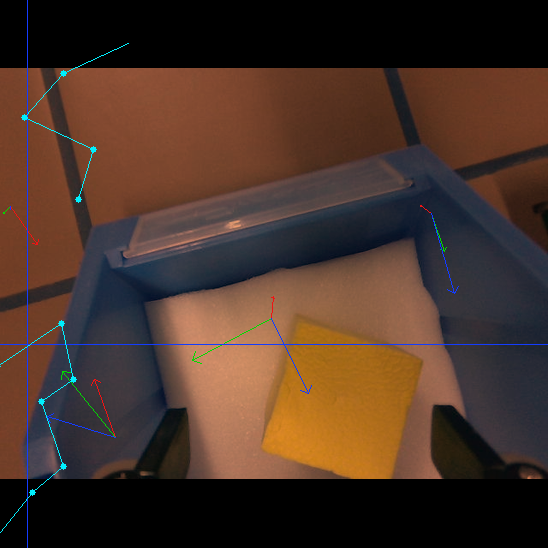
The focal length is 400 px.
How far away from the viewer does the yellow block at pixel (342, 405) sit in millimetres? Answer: The z-distance from the camera to the yellow block at pixel (342, 405) is 185 millimetres.
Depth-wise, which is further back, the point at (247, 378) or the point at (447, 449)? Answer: Measured from the camera, the farther of the point at (247, 378) and the point at (447, 449) is the point at (247, 378).
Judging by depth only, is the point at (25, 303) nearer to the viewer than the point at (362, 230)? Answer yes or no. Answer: no
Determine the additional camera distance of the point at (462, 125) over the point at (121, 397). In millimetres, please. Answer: Along the optical axis, the point at (462, 125) is offset behind the point at (121, 397) by 81 millimetres.
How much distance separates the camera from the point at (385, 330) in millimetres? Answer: The point at (385, 330) has a depth from the camera of 245 millimetres.
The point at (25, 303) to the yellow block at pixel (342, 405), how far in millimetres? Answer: The direct distance between the point at (25, 303) and the yellow block at pixel (342, 405) works out to 226 millimetres.
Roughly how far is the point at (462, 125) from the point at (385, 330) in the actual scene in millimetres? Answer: The segment joining the point at (462, 125) and the point at (385, 330) has a length of 153 millimetres.
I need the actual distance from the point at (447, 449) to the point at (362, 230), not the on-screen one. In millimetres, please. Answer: The estimated distance from the point at (362, 230) to the point at (447, 449) is 133 millimetres.
